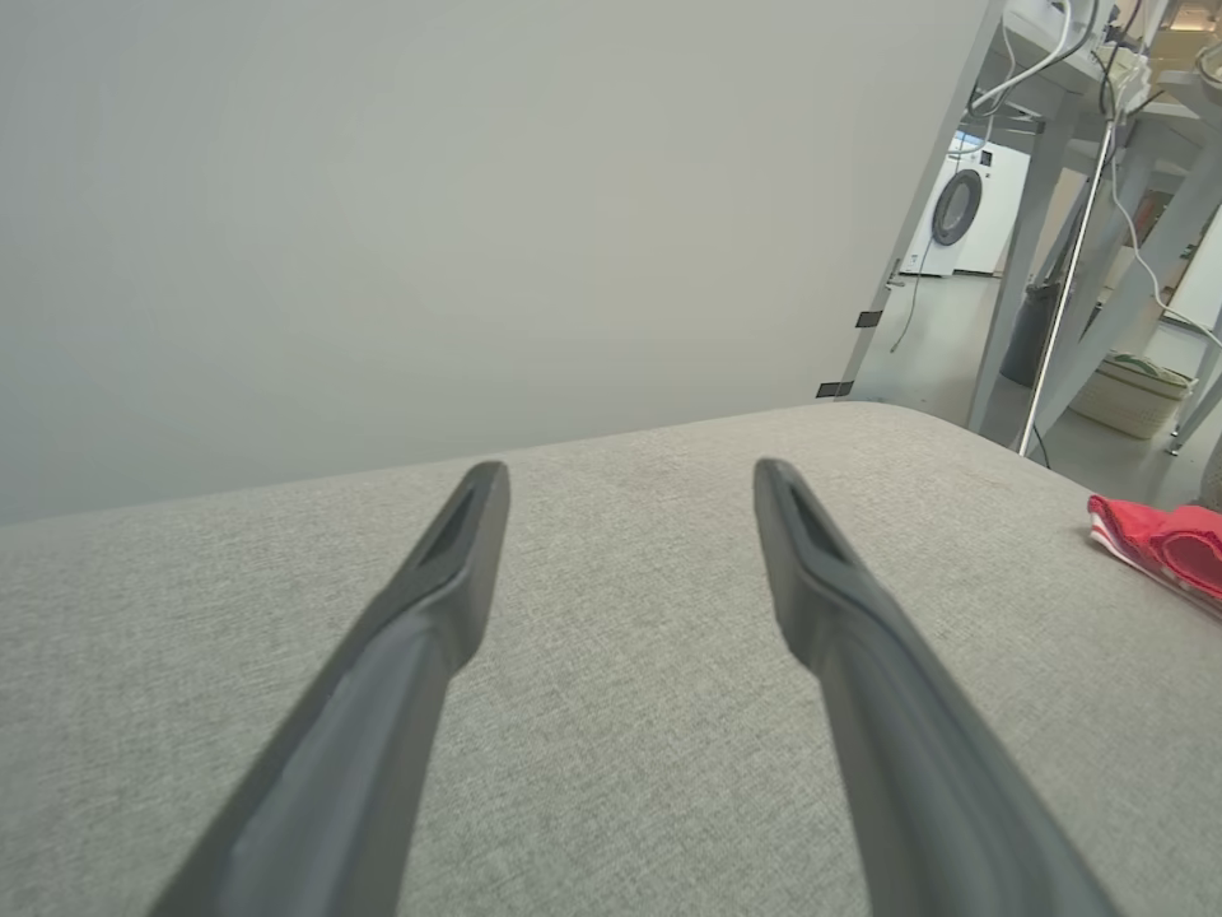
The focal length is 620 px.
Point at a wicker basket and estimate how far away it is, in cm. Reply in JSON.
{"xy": [1132, 396], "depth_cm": 195.3}
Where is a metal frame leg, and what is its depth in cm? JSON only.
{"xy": [1058, 129], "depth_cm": 102.5}
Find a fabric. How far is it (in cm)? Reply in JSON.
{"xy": [56, 666], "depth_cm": 17.0}
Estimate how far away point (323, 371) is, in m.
0.463
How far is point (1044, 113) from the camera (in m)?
1.001
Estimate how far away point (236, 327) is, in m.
0.421
